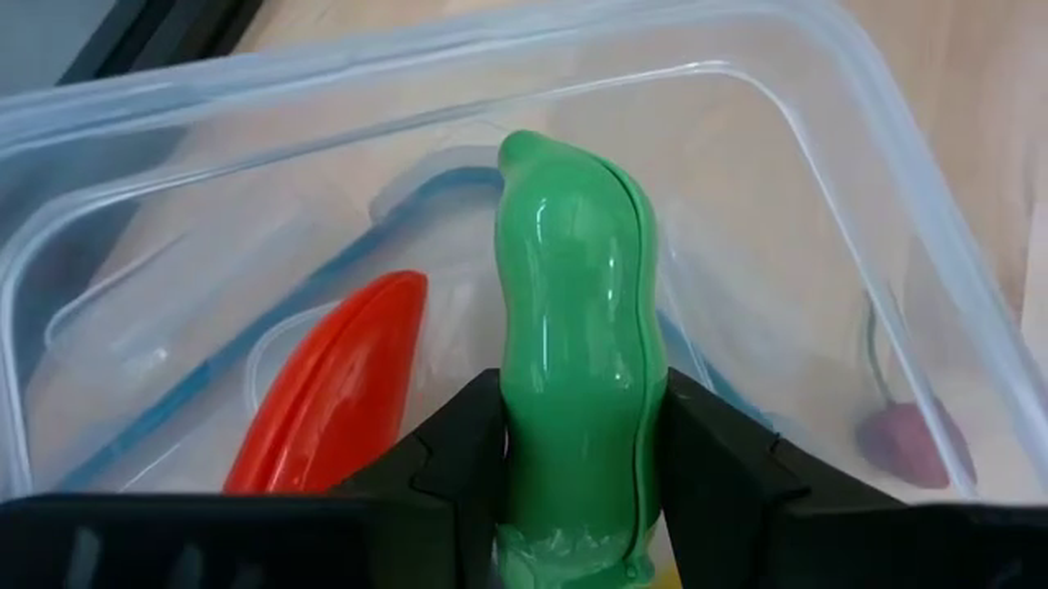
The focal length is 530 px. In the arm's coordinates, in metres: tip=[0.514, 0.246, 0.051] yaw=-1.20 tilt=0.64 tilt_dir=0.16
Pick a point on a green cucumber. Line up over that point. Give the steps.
Green cucumber: at (577, 311)
Spot straight below the gripper: (577, 392)
Offset right in the picture ≈ -0.008 m
Offset up in the picture ≈ 0.008 m
Picture right, in the arm's axes = (cos(yaw), sin(yaw)) = (cos(-1.20), sin(-1.20)) = (0.362, -0.932)
Picture up, in the arm's axes = (-sin(yaw), cos(yaw)) = (0.932, 0.362)
Move = offset right × picture right + offset up × picture up = -0.008 × (0.362, -0.932) + 0.008 × (0.932, 0.362) = (0.005, 0.010) m
New position = tip + move = (0.514, 0.246) + (0.005, 0.010) = (0.519, 0.256) m
Distance to move = √(0.005² + 0.010²) = 0.011 m
Lined up to begin with (within 0.02 m)? 0.011 < 0.02, so yes
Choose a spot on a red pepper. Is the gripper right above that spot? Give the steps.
Red pepper: at (328, 401)
Spot straight below the gripper: (577, 392)
Offset right in the picture ≈ -0.049 m
Offset up in the picture ≈ -0.002 m
Picture right, in the arm's axes = (cos(yaw), sin(yaw)) = (cos(-1.20), sin(-1.20)) = (0.362, -0.932)
Picture up, in the arm's axes = (-sin(yaw), cos(yaw)) = (0.932, 0.362)
Move = offset right × picture right + offset up × picture up = -0.049 × (0.362, -0.932) + (-0.002) × (0.932, 0.362) = (-0.020, 0.045) m
New position = tip + move = (0.514, 0.246) + (-0.020, 0.045) = (0.494, 0.291) m
Distance to move = √((-0.020)² + 0.045²) = 0.049 m
Lined up (within 0.02 m)? 0.049 ≥ 0.02, so no
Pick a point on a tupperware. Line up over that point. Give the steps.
Tupperware: at (917, 246)
Spot straight below the gripper: (577, 392)
Offset right in the picture ≈ 0.139 m
Offset up in the picture ≈ 0.059 m
Picture right, in the arm's axes = (cos(yaw), sin(yaw)) = (cos(-1.20), sin(-1.20)) = (0.362, -0.932)
Picture up, in the arm's axes = (-sin(yaw), cos(yaw)) = (0.932, 0.362)
Move = offset right × picture right + offset up × picture up = 0.139 × (0.362, -0.932) + 0.059 × (0.932, 0.362) = (0.105, -0.108) m
New position = tip + move = (0.514, 0.246) + (0.105, -0.108) = (0.619, 0.138) m
Distance to move = √(0.105² + (-0.108)²) = 0.151 m
Lined up to begin with (within 0.02 m)? 0.151 ≥ 0.02, so no
